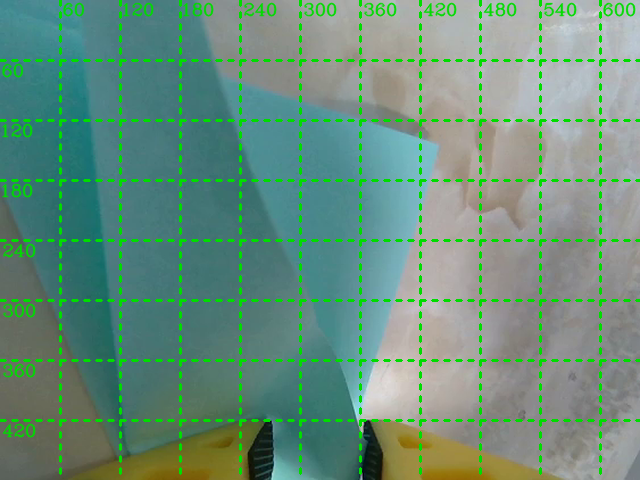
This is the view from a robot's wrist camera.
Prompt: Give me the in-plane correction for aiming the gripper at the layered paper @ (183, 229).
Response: 0.019m to the left and 0.050m up

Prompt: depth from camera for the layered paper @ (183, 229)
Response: 0.064m

